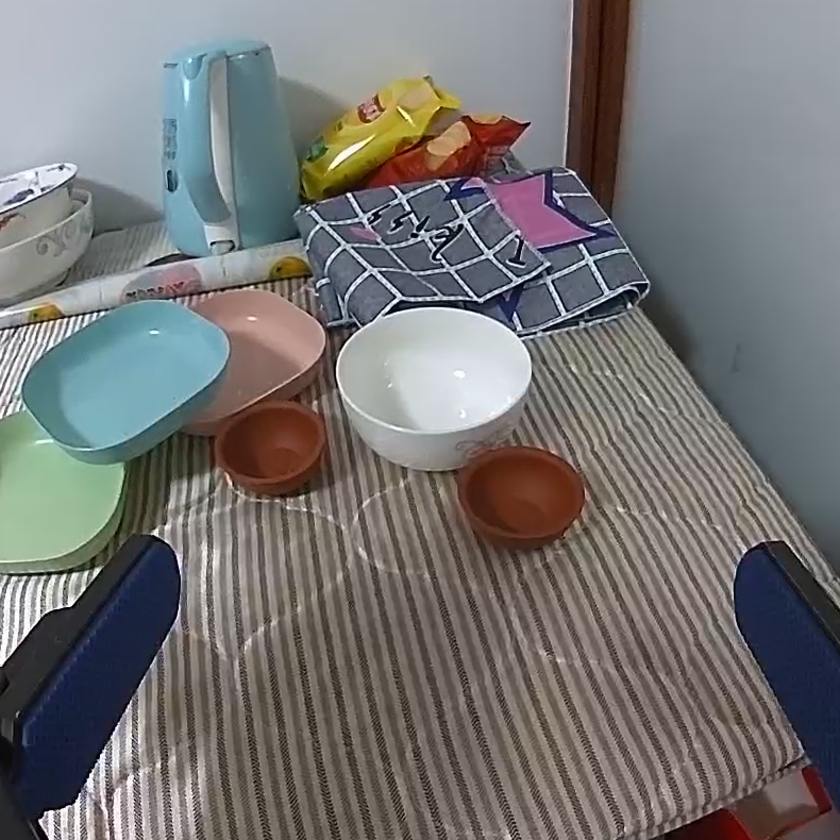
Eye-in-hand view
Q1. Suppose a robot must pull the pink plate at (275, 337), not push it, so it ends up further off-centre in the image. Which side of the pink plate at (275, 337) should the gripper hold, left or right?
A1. left

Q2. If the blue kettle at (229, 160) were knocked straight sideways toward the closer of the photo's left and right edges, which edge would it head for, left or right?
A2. left

